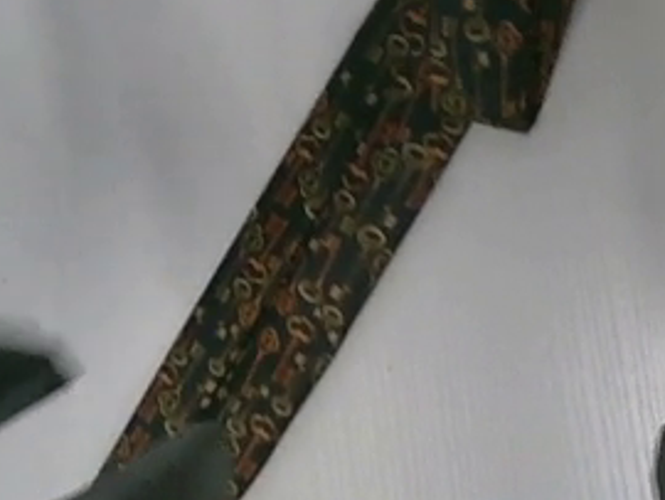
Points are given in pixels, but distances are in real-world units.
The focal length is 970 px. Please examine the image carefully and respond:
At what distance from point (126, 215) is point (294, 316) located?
95mm

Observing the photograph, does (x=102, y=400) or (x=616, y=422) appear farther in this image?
(x=102, y=400)

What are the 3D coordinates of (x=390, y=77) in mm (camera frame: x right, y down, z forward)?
(22, -66, 376)

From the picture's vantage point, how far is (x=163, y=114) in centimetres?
43.3

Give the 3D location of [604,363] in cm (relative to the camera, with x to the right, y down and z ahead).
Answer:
(10.1, 4.1, 35.7)

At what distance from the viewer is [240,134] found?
1.369 feet

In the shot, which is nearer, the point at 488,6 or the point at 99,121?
the point at 488,6

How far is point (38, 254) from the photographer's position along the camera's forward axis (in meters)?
0.469

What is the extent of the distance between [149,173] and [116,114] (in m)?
0.030

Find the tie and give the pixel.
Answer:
(360,198)

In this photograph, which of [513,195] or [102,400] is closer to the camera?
[513,195]

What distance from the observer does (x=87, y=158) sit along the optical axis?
45.3cm

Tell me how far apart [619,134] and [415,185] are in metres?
0.079

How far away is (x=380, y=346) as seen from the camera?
397 millimetres

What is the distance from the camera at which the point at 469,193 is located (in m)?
0.376

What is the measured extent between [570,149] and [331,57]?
0.103 m

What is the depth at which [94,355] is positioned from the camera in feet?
1.513

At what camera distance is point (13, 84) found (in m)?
0.466
